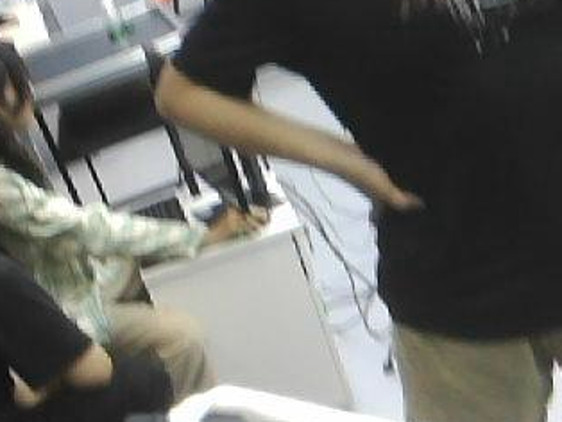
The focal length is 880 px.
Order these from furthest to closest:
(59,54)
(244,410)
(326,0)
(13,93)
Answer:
(59,54), (13,93), (326,0), (244,410)

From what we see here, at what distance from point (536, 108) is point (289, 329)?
4.823ft

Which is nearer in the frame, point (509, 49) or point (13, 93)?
point (509, 49)

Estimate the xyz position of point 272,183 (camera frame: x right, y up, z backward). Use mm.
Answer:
(-23, 77, -2486)

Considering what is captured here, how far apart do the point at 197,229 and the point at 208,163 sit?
0.310m

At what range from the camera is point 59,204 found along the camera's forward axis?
2145 mm

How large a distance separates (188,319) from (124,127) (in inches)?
32.63

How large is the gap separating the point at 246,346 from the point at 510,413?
1.194 meters

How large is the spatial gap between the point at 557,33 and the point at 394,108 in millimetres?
179

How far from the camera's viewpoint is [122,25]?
320.4cm

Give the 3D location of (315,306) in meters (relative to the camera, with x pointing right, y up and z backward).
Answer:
(0.092, -0.256, -2.367)

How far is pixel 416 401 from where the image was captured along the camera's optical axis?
1.291 meters

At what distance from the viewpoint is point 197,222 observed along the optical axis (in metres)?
2.363

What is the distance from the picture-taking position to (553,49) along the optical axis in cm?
97.8

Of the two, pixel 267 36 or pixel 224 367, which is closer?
pixel 267 36

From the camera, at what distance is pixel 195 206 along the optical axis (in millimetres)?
2479

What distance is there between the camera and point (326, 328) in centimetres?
241.5

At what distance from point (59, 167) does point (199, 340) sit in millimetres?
935

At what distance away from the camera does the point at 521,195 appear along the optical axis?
1.048m

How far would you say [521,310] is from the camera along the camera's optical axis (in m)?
1.128

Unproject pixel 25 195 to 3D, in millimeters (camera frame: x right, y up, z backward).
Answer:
(-615, 38, -2089)

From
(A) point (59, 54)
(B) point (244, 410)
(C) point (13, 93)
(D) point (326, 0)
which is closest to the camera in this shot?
(B) point (244, 410)

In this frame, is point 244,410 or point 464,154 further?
point 464,154
